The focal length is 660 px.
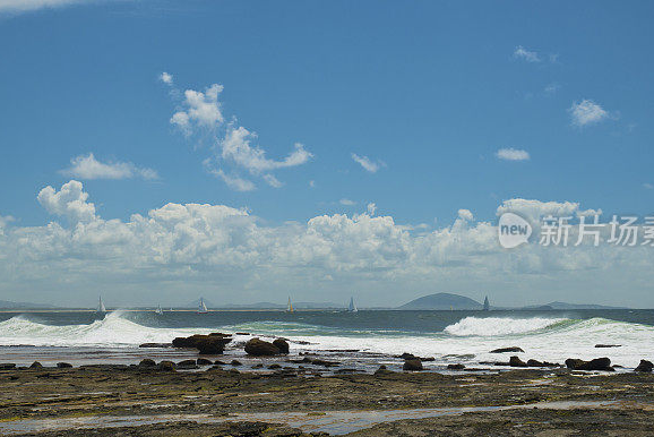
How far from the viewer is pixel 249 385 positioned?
21.5 m

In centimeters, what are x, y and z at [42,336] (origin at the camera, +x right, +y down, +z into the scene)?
(-2801, 1166, 6344)

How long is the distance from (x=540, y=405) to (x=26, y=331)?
216 ft

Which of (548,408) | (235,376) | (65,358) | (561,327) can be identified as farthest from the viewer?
(561,327)

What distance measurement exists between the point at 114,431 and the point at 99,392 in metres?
7.55

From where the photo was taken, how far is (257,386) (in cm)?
2123

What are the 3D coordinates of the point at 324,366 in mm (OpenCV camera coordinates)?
(-150, 7109, 31563)

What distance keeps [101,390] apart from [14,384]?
3759 millimetres

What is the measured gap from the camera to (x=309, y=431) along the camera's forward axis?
41.7 feet

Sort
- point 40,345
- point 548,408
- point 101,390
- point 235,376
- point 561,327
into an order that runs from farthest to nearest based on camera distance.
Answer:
point 561,327 → point 40,345 → point 235,376 → point 101,390 → point 548,408

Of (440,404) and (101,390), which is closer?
(440,404)

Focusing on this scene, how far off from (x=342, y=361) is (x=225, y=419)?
71.3 feet

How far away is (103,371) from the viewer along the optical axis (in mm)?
26309

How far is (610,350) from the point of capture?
4151 centimetres

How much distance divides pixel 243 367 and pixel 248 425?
17.7 meters

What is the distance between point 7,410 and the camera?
15246mm

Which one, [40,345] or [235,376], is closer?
[235,376]

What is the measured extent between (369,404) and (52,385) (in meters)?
10.8

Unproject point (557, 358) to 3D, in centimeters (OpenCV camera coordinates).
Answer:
(1258, 768, 3659)

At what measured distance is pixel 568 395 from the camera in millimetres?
19196

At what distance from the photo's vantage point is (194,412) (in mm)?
15153

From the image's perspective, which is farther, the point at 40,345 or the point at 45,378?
the point at 40,345

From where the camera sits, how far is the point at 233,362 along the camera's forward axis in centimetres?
3142
